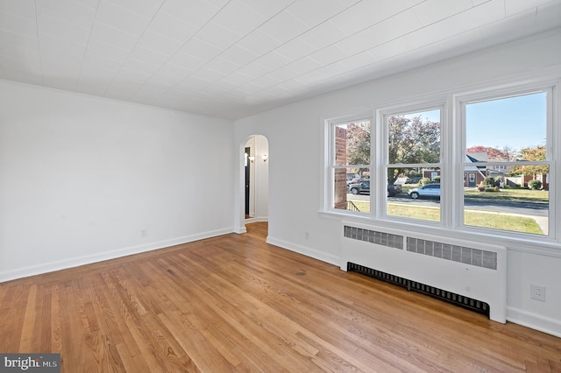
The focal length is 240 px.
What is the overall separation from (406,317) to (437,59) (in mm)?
2749

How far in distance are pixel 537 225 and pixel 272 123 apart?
395cm

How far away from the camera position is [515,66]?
2285mm

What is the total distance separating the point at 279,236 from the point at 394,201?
2.25m

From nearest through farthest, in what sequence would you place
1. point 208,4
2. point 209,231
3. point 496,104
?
point 208,4 → point 496,104 → point 209,231

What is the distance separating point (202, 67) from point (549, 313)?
4.25 m

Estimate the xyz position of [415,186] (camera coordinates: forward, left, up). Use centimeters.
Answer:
(308, -173, 1)

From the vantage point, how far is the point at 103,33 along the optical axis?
84.4 inches

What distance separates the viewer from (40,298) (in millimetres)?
2736

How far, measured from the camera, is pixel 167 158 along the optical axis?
4.66 metres

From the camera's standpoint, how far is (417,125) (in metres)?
3.07

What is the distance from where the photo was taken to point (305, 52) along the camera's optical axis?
2.49 metres

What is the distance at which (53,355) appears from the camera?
187 centimetres

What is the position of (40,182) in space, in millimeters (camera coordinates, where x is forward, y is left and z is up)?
(3410, 3396, 56)

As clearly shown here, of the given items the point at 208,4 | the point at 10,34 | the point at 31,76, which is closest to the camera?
the point at 208,4

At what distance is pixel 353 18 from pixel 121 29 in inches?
77.7

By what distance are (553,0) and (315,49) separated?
1763 mm

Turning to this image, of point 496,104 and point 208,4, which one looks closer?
point 208,4

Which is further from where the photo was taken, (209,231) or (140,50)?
(209,231)

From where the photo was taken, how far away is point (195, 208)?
5.10 meters

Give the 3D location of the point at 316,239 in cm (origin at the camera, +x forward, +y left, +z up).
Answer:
(404, -60, -89)

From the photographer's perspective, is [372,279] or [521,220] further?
[372,279]

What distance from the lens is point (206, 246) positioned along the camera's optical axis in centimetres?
466
